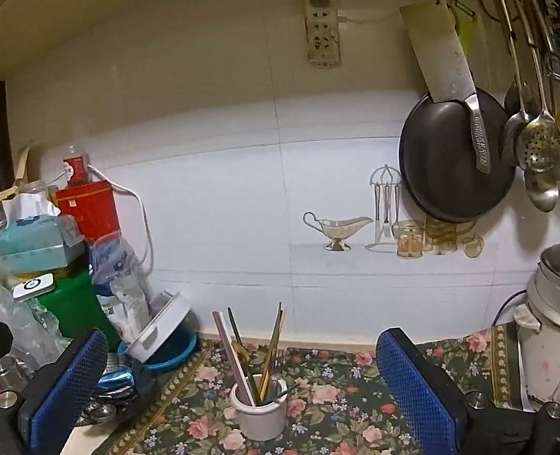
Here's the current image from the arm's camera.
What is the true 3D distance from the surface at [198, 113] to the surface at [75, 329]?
510 mm

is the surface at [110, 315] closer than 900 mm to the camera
yes

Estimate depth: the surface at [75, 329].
527 mm

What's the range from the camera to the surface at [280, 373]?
634 mm

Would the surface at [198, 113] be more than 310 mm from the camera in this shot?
yes

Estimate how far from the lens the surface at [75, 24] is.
533 mm

